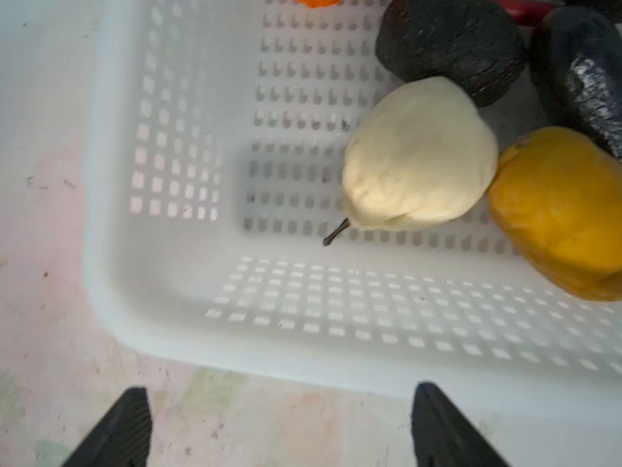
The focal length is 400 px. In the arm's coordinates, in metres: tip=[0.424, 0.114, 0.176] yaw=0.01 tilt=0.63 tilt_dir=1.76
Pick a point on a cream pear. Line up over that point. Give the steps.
Cream pear: at (416, 155)
Where the gripper would land: (289, 343)
Gap right in the image ≈ 0.058 m
Gap up in the image ≈ 0.072 m
Image right, in the arm's axes = (cos(yaw), sin(yaw)) = (cos(0.01), sin(0.01)) = (1.000, 0.010)
Image up, in the arm's axes = (-sin(yaw), cos(yaw)) = (-0.010, 1.000)
Move = gap right × image right + gap up × image up = 0.058 × (1.000, 0.010) + 0.072 × (-0.010, 1.000) = (0.057, 0.073) m
Target = tip + move = (0.424, 0.114) + (0.057, 0.073) = (0.481, 0.187) m
Distance to move = √(0.057² + 0.073²) = 0.093 m
Lined up to begin with (within 0.02 m)? 0.093 ≥ 0.02, so no
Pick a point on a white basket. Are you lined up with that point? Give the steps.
White basket: at (126, 112)
Where the gripper would land: (289, 343)
Gap right in the image ≈ -0.070 m
Gap up in the image ≈ 0.087 m
Image right, in the arm's axes = (cos(yaw), sin(yaw)) = (cos(0.01), sin(0.01)) = (1.000, 0.010)
Image up, in the arm's axes = (-sin(yaw), cos(yaw)) = (-0.010, 1.000)
Move = gap right × image right + gap up × image up = -0.070 × (1.000, 0.010) + 0.087 × (-0.010, 1.000) = (-0.071, 0.086) m
Target = tip + move = (0.424, 0.114) + (-0.071, 0.086) = (0.353, 0.200) m
Distance to move = √((-0.071)² + 0.086²) = 0.112 m
Lined up (within 0.02 m)? 0.112 ≥ 0.02, so no
